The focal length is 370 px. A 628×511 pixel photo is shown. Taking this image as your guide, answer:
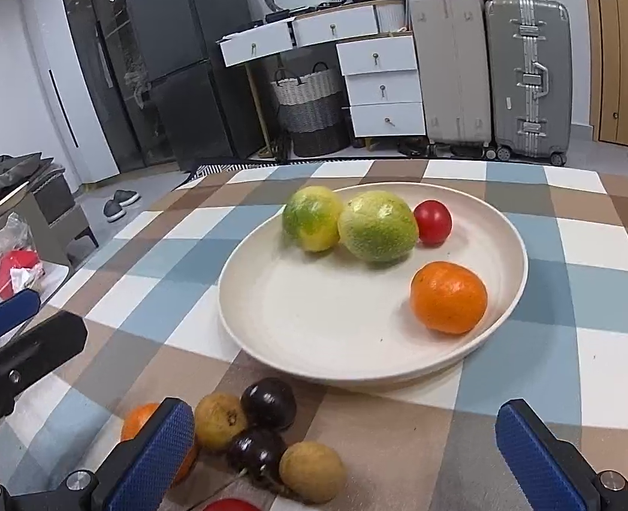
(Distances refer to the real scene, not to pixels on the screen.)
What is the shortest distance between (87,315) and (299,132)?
1.672 m

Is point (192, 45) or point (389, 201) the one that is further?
point (192, 45)

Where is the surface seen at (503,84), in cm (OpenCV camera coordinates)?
(73.1, -71.0, 122.0)

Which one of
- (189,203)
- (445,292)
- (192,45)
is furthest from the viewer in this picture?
(192,45)

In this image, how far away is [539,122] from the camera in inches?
47.88

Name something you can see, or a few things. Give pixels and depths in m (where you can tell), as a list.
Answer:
- cream plate (322,318): 0.207 m
- small red fruit (433,222): 0.229 m
- orange mandarin (136,421)

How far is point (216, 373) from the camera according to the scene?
0.640 ft

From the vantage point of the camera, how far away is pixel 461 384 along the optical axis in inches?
5.93

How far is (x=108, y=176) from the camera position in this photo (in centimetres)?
273.2

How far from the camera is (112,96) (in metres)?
2.235

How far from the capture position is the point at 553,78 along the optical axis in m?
1.088

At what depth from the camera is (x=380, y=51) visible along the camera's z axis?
138.1 cm

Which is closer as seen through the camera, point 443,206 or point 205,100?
point 443,206

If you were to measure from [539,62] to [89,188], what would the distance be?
348.0 centimetres

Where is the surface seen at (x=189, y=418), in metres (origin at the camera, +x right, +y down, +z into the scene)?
(-0.039, 0.048, 0.099)

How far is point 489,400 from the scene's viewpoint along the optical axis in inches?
5.50

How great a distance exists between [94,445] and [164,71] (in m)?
2.148

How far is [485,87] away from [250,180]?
1284mm
